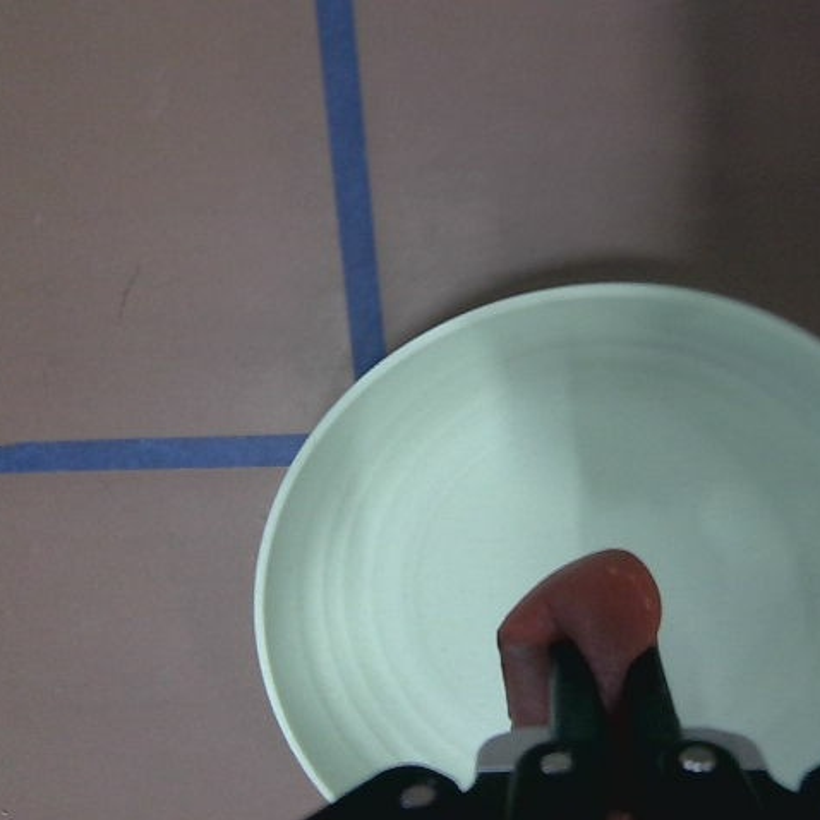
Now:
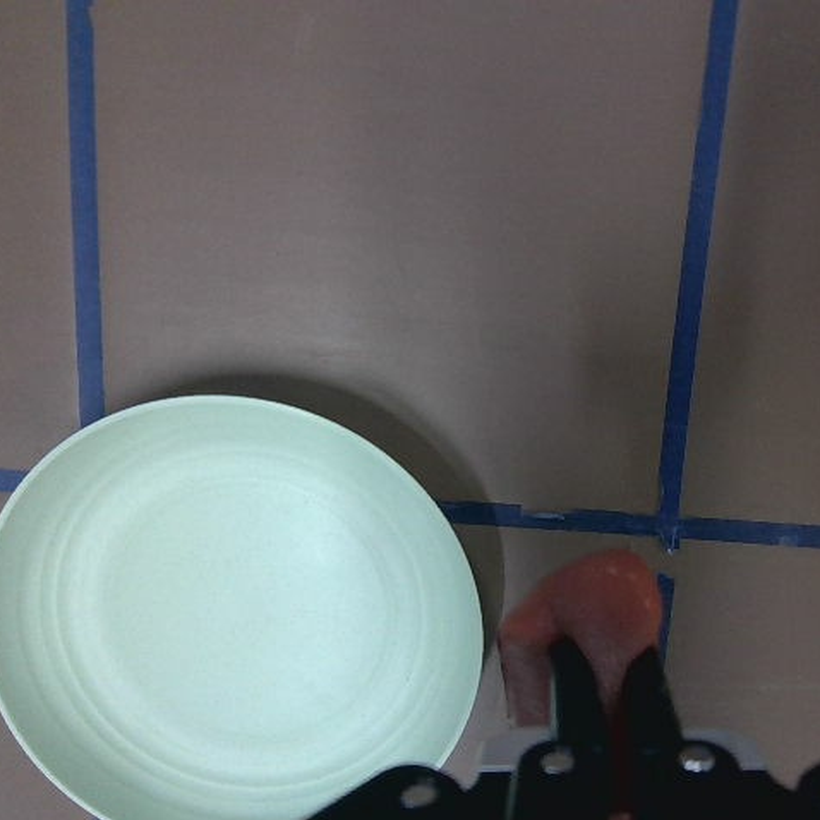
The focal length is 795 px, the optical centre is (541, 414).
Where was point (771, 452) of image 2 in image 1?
out of view
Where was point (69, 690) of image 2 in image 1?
[373, 718]
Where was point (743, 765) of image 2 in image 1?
on the gripper
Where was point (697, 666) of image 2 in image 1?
out of view
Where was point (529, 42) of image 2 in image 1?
out of view
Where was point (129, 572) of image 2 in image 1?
[434, 557]
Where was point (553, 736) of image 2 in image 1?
on the gripper
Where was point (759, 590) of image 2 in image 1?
out of view
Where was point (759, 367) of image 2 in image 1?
out of view
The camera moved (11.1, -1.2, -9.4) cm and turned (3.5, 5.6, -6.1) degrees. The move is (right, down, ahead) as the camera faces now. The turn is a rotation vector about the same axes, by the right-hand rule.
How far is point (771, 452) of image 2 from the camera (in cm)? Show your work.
Match in image 1: out of view, so can't triangulate
Estimated depth ≈ 33.5 cm
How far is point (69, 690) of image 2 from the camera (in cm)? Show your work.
Match in image 1: (373, 718)
Lens distortion: small
Without the rotation = (373, 718) rotated by (-3.5, -5.6, 6.1) degrees = (248, 760)
Shift in x = 248 - 69 = 179 px
Pixels from centre = 248 - 541 = -293 px
Depth = (focal length × move right - pixels from centre × move ahead) / shift = (795 × 11.1 - (-293) × (-9.4)) / 179 = (8824.5 - 2754.2) / 179 = 6070.3 / 179 = 33.9 cm
